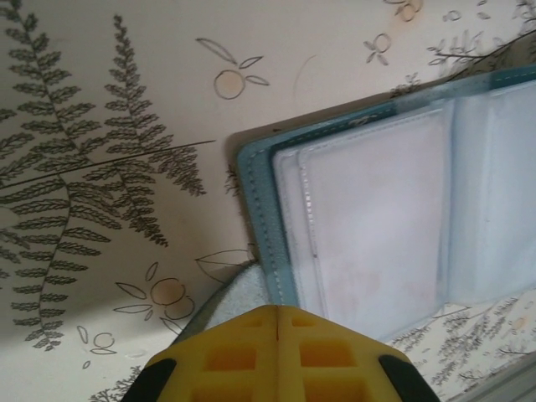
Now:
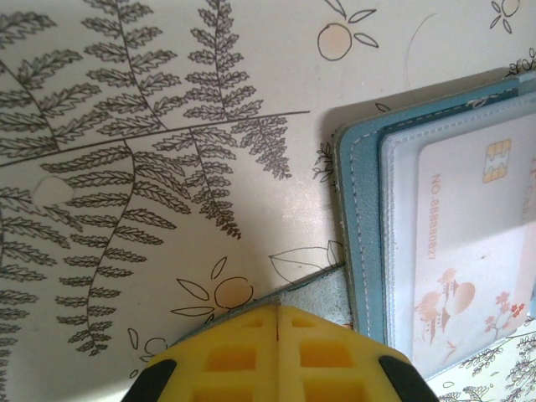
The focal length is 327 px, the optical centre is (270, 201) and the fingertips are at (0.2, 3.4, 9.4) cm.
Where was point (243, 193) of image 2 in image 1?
[165, 210]
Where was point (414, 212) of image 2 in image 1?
[309, 212]
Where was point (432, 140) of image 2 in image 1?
[320, 153]
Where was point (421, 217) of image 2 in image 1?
[316, 216]
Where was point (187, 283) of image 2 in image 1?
[125, 285]
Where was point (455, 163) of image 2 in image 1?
[343, 171]
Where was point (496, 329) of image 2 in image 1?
[408, 311]
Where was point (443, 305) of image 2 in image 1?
[350, 291]
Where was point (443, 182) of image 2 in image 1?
[333, 187]
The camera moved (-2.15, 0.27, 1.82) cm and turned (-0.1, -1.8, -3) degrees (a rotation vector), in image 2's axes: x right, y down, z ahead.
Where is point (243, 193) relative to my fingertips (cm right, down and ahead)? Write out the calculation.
Same point in image 1: (165, 210)
Lens distortion: small
Without the rotation = (165, 210) rotated by (0.1, 1.8, 3) degrees = (176, 204)
Disparity in x = 176 - 243 = -67 px
Pixels from centre = 176 - 270 = -94 px
Depth = (focal length × move right - pixels from centre × move ahead) / disparity = (327 × (-2.15) - (-94) × 1.82) / (-67) = (-703.05 - (-171.08)) / (-67) = -531.97 / (-67) = 7.9 cm
Right of the camera = (x - centre x) × depth / focal length = (243 - 270) × 7.9 / 327 = -0.7 cm
Down from the camera = (y - centre y) × depth / focal length = (193 - 201) × 7.9 / 327 = -0.2 cm
From the fingertips = (right, down, depth) - fingertips = (-0.7, -0.2, 7.9) - (0.2, 3.4, 9.4) = (-0.9, -3.6, -1.5) cm
Between the fingers? no
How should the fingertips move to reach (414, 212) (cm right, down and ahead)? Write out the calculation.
Same point in image 1: (309, 212)
Lens distortion: small
Without the rotation = (309, 212) rotated by (0.1, 1.8, 3) degrees = (319, 214)
Disparity in x = 319 - 414 = -95 px
Pixels from centre = 319 - 270 = 49 px
Depth = (focal length × move right - pixels from centre × move ahead) / disparity = (327 × (-2.15) - 49 × 1.82) / (-95) = (-703.05 - 89.18) / (-95) = -792.23 / (-95) = 8.3 cm
Right of the camera = (x - centre x) × depth / focal length = (414 - 270) × 8.3 / 327 = 3.7 cm
Down from the camera = (y - centre y) × depth / focal length = (212 - 201) × 8.3 / 327 = 0.3 cm
From the fingertips = (right, down, depth) - fingertips = (3.7, 0.3, 8.3) - (0.2, 3.4, 9.4) = (3.5, -3.1, -1.1) cm
Between the fingers? no
